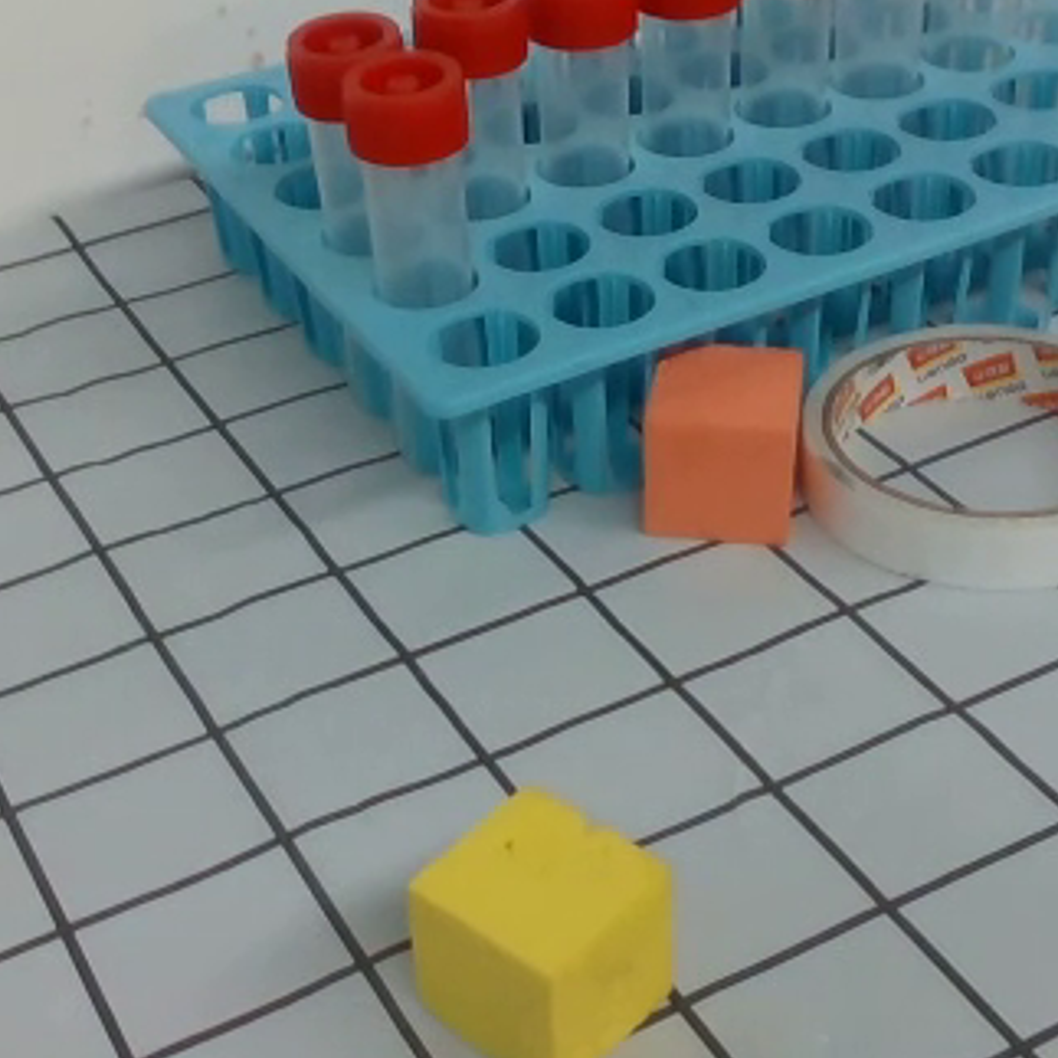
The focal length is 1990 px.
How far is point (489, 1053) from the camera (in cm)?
36.7
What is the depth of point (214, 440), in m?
0.544
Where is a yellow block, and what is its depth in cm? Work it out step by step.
Location: (538, 915)
Opposite edges: (450, 1023), (638, 845)
Apparent size = √((638 − 450)² + (1023 − 845)²) = 259 px
True size ≈ 4.9 cm
Depth = focal length × true size / apparent size = 1990 × 4.9 / 259 = 37.6 cm
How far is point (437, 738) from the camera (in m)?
0.441
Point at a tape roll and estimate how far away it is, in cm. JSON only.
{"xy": [997, 551], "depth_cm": 47.2}
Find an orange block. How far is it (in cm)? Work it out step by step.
Location: (722, 407)
Opposite edges: (712, 540), (729, 347)
Apparent size = √((729 − 712)² + (540 − 347)²) = 194 px
True size ≈ 4.8 cm
Depth = focal length × true size / apparent size = 1990 × 4.8 / 194 = 49.2 cm
